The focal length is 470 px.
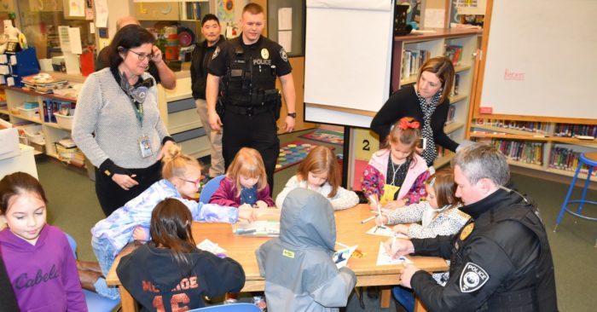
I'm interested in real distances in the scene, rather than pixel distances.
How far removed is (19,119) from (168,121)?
2385mm

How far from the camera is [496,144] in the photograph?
19.6 ft

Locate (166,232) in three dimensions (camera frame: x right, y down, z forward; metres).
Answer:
(-0.54, 0.31, 1.93)

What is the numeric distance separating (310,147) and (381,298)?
11.9 feet

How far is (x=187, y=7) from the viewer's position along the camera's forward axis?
5707 millimetres

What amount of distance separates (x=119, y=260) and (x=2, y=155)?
70.9 inches

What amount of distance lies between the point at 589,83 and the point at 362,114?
199cm

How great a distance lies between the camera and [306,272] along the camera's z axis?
1927 millimetres

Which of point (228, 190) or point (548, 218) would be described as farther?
point (548, 218)

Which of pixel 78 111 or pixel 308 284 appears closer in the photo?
pixel 308 284

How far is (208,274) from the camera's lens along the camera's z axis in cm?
194

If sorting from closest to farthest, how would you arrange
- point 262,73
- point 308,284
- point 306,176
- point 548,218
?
point 308,284 < point 306,176 < point 262,73 < point 548,218

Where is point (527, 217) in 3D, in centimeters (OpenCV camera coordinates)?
(89, 24, 182)

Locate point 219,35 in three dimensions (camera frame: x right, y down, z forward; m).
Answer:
(-0.85, -1.30, 5.05)

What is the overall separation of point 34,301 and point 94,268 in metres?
0.58

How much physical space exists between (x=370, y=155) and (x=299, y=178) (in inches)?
73.0

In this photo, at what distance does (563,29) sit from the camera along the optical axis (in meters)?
4.07

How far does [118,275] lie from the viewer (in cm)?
196

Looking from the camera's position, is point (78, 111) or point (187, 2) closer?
point (78, 111)

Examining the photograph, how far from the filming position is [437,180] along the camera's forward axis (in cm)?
249

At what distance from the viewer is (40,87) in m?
5.32

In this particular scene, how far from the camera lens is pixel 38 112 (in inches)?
228

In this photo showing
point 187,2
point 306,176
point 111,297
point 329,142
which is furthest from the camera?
point 329,142
